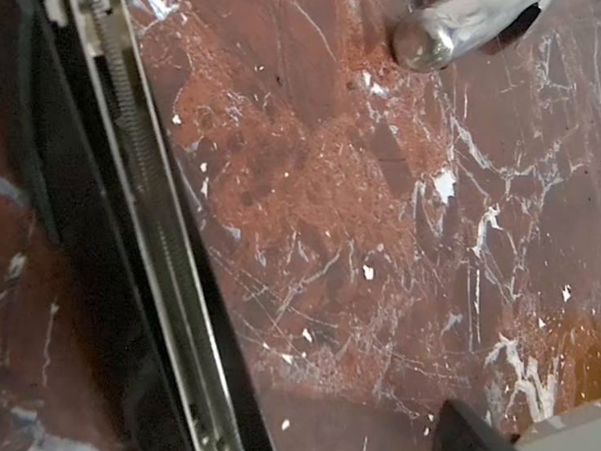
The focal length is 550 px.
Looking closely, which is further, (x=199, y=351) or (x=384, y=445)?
(x=384, y=445)

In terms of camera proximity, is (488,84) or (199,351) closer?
(199,351)

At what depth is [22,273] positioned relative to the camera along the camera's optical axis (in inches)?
4.54

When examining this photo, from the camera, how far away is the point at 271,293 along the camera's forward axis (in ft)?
0.589

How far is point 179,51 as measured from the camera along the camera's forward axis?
0.152 metres

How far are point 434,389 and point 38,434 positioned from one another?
17.4cm

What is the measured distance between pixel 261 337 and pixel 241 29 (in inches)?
3.55

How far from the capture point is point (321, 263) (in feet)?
0.658

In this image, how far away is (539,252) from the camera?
36.7cm

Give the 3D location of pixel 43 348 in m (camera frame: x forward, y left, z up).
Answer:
(0.119, 0.057, -0.026)

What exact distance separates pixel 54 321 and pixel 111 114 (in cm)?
4.6

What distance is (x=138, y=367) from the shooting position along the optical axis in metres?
0.124

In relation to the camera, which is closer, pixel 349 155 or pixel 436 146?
pixel 349 155

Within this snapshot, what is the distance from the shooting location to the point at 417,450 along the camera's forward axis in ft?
0.788

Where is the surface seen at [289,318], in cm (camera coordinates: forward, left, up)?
(18.5, 0.5, -2.6)

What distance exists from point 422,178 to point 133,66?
17.4cm

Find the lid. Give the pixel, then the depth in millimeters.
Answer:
(58, 121), 106 millimeters

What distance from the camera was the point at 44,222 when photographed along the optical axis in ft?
0.389
